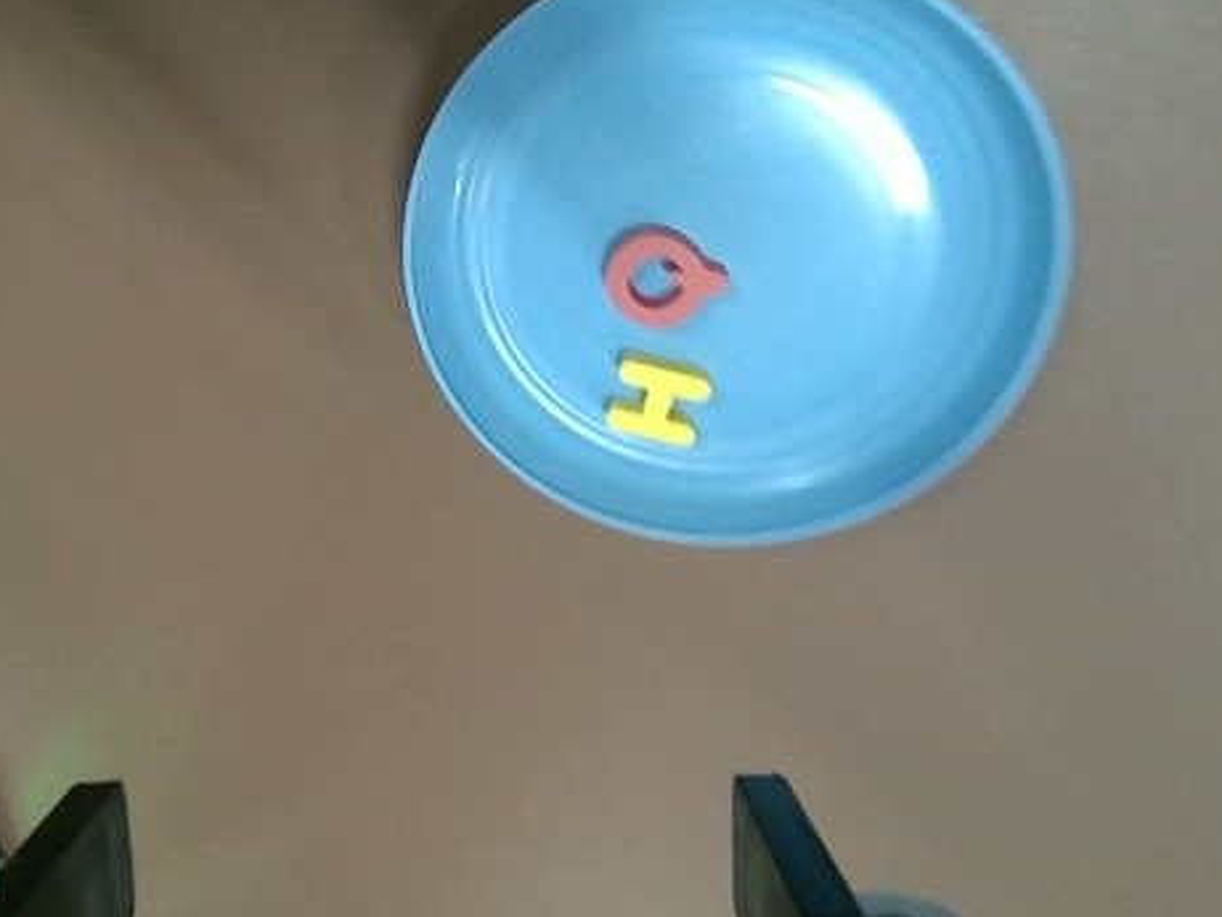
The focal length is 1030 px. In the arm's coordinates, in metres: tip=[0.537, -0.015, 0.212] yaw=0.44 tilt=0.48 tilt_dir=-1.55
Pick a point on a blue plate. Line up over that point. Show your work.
Blue plate: pixel (897, 72)
Where the gripper would land: (591, 274)
Gap right in the image ~ 0.084 m
Gap up in the image ~ 0.069 m
Image right, in the arm's axes = (cos(yaw), sin(yaw)) = (cos(0.44), sin(0.44)) = (0.905, 0.426)
Image up, in the arm's axes = (-sin(yaw), cos(yaw)) = (-0.426, 0.905)
Move = gap right * image right + gap up * image up = 0.084 * (0.905, 0.426) + 0.069 * (-0.426, 0.905) = (0.047, 0.098) m
Target = tip + move = (0.537, -0.015) + (0.047, 0.098) = (0.584, 0.083) m
Length of the move = sqrt(0.047**2 + 0.098**2) = 0.109 m
Lined up already (within 0.02 m)? 0.109 >= 0.02, so no
